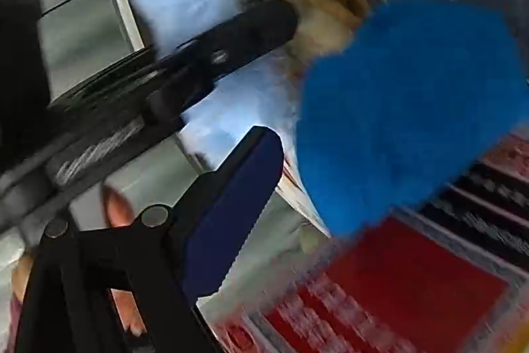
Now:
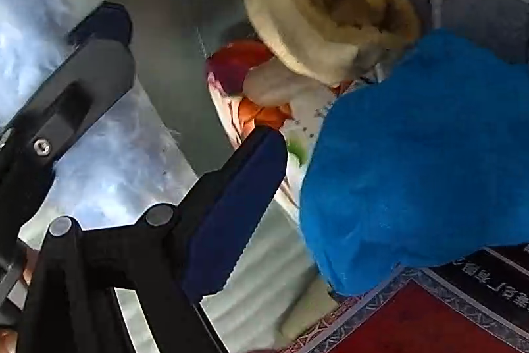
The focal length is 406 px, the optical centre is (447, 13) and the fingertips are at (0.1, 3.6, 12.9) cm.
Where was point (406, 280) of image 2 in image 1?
[385, 215]
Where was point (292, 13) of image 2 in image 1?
out of view
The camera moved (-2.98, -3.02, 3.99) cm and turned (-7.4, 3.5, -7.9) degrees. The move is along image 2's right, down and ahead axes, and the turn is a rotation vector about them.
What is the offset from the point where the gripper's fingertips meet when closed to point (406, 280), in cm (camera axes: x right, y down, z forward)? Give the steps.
Match in image 1: (385, 215)
Lens distortion: too large to triangulate
Depth by eye ≈ 11.0 cm
Right of the camera ≈ -1.3 cm
Down from the camera ≈ 8.6 cm
Offset = (right, down, depth) - fingertips = (-1.3, 8.6, 11.0) - (0.1, 3.6, 12.9) = (-1.4, 5.0, -1.9) cm
Between the fingers? no
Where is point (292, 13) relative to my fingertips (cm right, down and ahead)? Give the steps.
Match in image 1: out of view, so can't triangulate
Depth by eye ≈ 12.4 cm
Right of the camera ≈ -5.0 cm
Down from the camera ≈ 0.0 cm
Offset = (right, down, depth) - fingertips = (-5.0, 0.0, 12.4) - (0.1, 3.6, 12.9) = (-5.1, -3.6, -0.5) cm
Between the fingers? no
